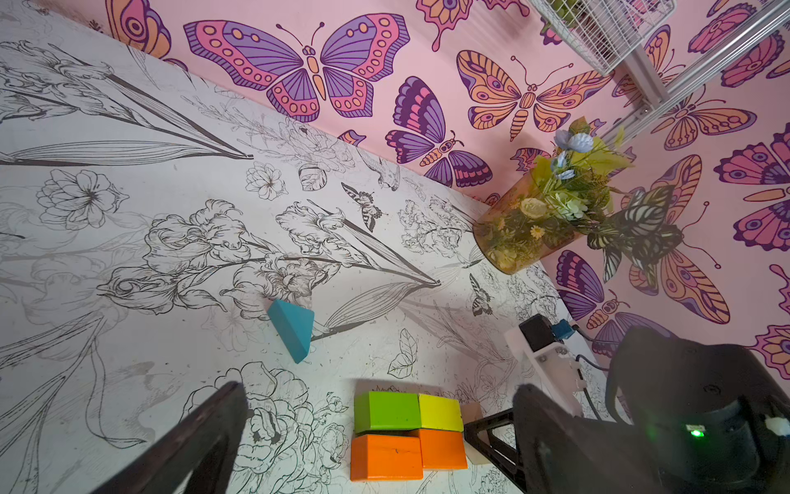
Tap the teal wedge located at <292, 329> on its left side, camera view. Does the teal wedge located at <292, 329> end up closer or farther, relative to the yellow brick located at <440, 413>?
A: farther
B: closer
B
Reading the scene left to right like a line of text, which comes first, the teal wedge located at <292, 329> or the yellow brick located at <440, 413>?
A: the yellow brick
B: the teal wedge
B
